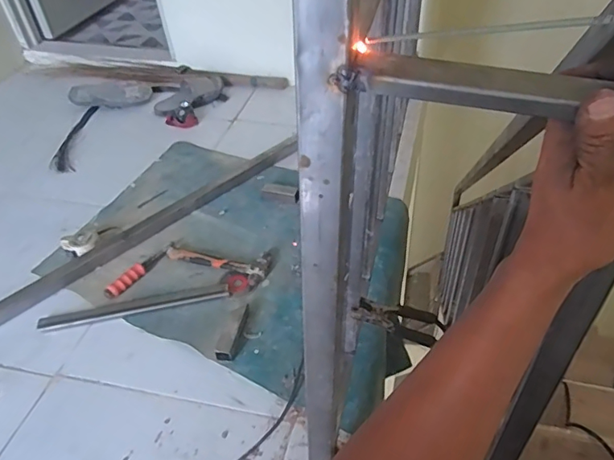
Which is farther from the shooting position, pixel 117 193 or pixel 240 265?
pixel 117 193

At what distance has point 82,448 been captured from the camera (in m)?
0.928

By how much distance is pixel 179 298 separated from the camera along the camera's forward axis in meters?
1.172

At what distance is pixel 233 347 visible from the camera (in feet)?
3.470

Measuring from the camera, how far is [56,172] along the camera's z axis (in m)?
1.577

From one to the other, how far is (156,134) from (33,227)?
518 millimetres

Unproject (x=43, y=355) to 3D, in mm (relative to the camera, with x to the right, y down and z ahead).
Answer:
(-547, 263, 1078)

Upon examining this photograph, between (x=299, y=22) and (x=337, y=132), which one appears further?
(x=337, y=132)

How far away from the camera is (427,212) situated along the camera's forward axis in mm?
2344

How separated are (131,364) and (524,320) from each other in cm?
93.0

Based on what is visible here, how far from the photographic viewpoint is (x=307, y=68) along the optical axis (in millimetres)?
303

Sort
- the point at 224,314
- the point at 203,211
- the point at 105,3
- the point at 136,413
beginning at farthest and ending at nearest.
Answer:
1. the point at 105,3
2. the point at 203,211
3. the point at 224,314
4. the point at 136,413

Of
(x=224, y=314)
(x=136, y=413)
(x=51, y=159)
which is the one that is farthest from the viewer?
(x=51, y=159)

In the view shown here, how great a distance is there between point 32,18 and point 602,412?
248.6 centimetres

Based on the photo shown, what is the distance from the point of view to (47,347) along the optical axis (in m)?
1.091

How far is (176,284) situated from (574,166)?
105.0cm

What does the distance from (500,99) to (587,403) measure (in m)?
1.162

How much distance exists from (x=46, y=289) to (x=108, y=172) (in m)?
0.471

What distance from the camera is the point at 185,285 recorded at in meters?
1.205

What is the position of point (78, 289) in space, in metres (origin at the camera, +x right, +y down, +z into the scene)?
(-0.535, 0.141, 1.209)

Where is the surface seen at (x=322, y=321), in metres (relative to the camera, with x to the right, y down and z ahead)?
(0.015, 0.087, 0.474)

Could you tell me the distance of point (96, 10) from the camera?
8.019 ft

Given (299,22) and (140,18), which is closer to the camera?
(299,22)
